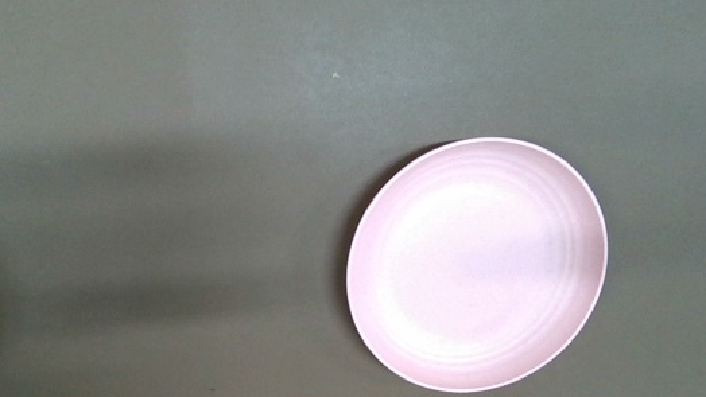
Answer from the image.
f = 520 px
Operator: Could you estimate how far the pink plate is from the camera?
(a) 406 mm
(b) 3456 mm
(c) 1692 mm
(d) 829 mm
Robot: (a)
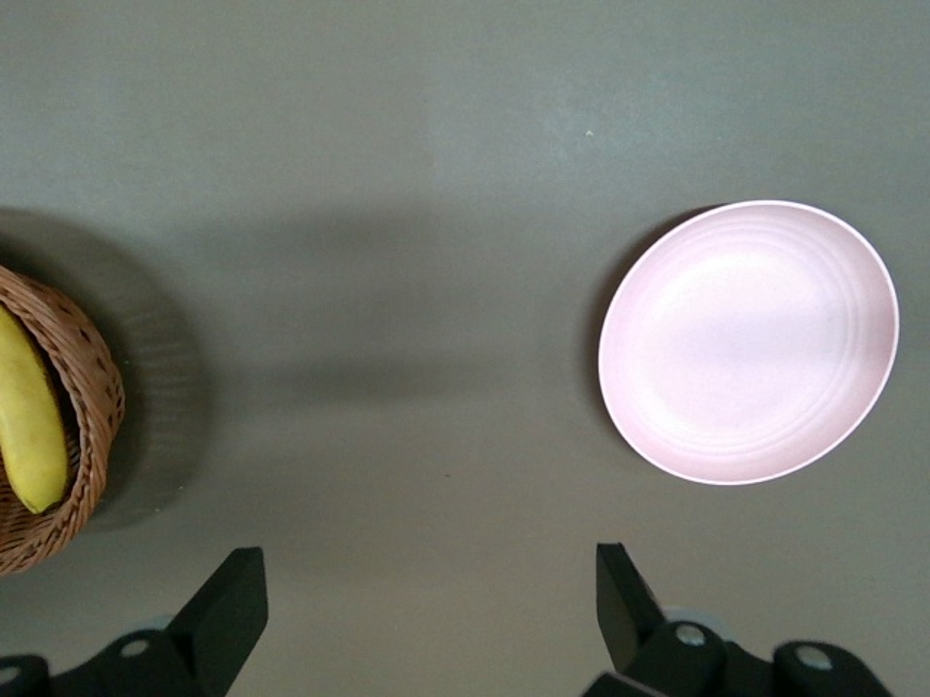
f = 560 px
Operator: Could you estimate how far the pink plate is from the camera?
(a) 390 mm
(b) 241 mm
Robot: (a)
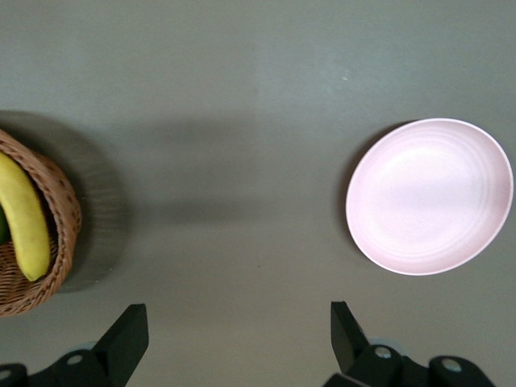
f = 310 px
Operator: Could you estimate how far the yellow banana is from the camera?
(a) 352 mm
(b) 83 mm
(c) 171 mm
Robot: (a)
